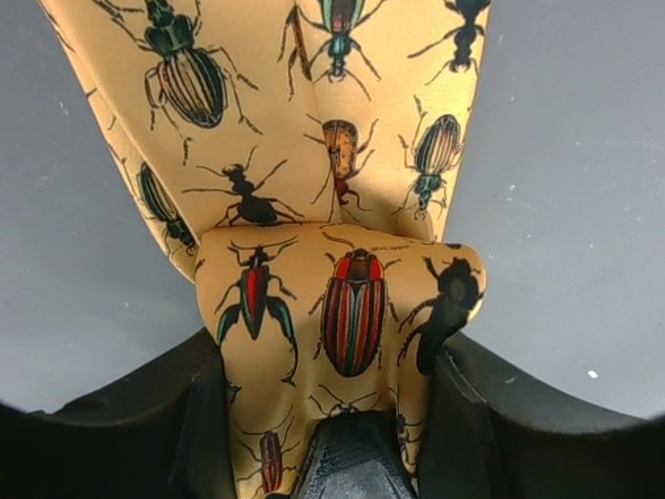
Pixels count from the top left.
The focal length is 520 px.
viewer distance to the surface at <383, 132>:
0.107 meters
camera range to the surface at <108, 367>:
0.164 meters
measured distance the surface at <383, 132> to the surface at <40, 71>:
0.066 meters
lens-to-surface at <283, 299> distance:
0.102 meters
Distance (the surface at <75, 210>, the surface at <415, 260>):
0.077 meters
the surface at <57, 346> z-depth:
0.153 meters
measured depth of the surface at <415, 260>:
0.105 meters
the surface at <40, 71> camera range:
0.091 meters
